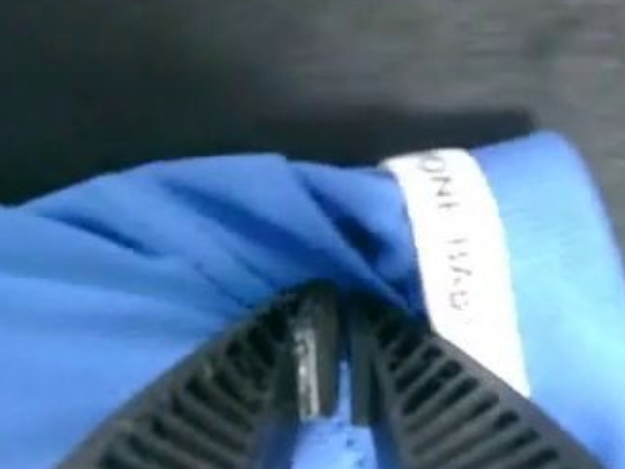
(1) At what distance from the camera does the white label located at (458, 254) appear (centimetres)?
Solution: 12.8 cm.
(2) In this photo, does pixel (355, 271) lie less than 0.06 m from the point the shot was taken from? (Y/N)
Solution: N.
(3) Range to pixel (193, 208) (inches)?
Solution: 5.2 in.
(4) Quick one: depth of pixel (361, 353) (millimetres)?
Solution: 123 mm.
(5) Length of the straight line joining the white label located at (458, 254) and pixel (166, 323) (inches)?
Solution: 1.8 in.
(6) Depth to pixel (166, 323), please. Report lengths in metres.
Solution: 0.136 m.
